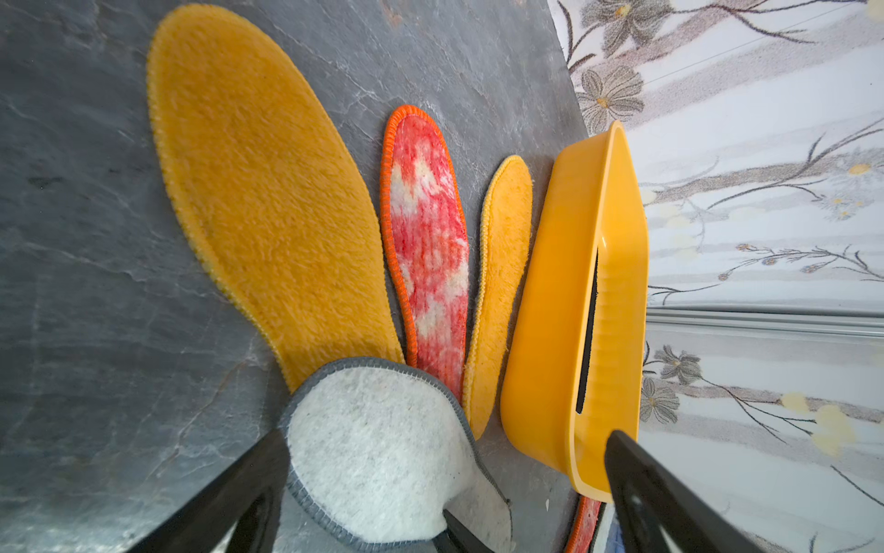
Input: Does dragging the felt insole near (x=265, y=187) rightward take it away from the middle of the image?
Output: no
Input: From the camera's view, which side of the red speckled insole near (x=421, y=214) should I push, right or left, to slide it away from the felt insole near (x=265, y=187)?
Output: left
